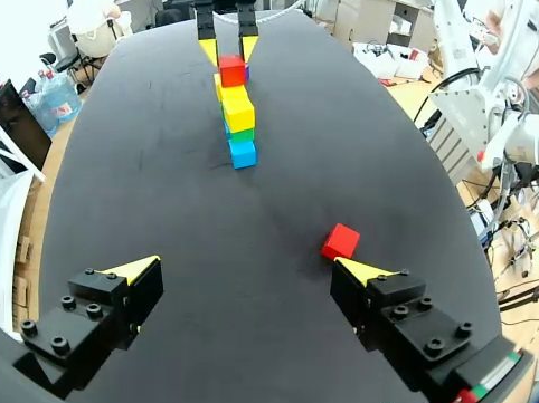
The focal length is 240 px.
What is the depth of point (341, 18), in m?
1.745
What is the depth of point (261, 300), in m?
0.225
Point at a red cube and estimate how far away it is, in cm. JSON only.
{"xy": [342, 241], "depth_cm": 22.9}
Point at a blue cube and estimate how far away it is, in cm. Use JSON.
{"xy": [243, 152], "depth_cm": 30.1}
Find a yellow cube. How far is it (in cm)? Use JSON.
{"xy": [238, 108], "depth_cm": 25.9}
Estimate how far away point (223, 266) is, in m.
0.249
